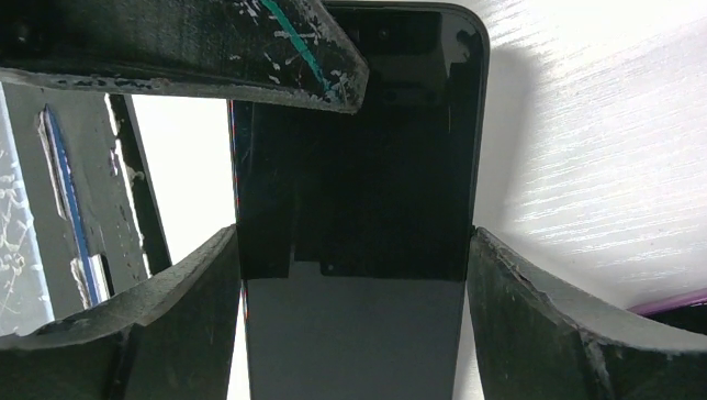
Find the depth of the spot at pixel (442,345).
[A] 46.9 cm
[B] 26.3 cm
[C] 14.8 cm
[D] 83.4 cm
[C]

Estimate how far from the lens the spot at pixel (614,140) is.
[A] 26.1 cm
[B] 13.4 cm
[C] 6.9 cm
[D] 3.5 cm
[B]

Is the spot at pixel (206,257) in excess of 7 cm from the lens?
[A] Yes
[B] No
[A]

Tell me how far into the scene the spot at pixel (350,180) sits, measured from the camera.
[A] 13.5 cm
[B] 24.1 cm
[A]

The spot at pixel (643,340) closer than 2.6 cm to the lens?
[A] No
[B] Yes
[A]

